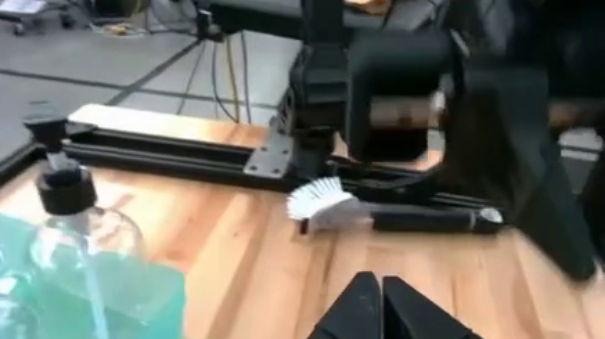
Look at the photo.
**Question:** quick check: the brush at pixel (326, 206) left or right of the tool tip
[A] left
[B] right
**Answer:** [A]

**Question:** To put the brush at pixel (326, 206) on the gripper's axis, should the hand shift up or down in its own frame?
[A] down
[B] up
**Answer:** [A]

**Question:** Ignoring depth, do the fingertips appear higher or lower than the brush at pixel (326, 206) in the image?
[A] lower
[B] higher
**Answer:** [A]

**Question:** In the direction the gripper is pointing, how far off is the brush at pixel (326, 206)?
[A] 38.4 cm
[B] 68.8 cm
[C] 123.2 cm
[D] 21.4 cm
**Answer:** [A]

